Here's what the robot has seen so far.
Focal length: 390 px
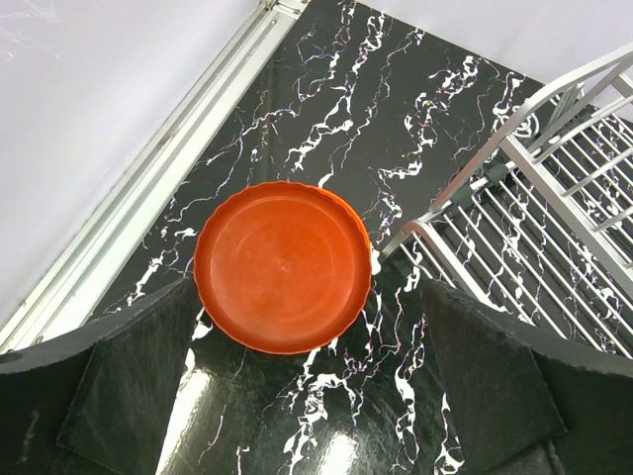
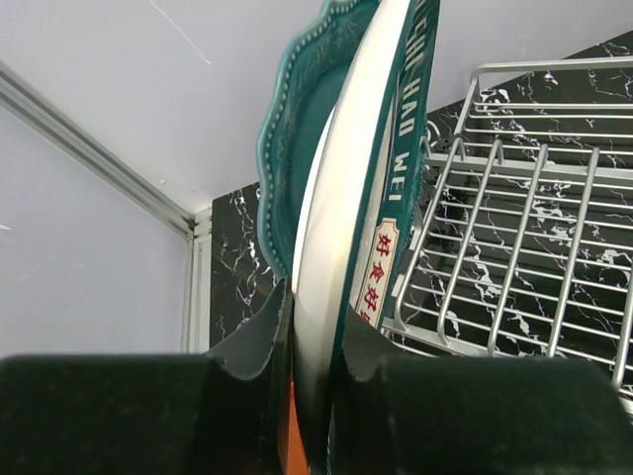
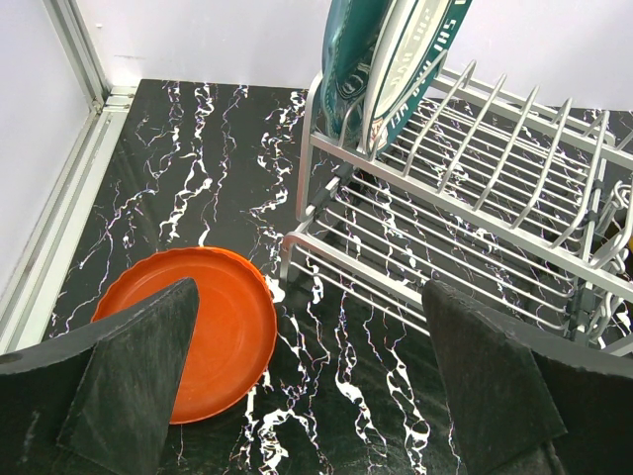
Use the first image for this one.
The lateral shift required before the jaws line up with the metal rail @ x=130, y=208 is 215 millimetres to the left.
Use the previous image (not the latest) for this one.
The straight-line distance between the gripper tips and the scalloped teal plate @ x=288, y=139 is 77 millimetres.
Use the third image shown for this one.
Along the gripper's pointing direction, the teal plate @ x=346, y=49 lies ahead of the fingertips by 158 millimetres.
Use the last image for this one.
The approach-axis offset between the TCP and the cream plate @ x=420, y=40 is 269 millimetres.
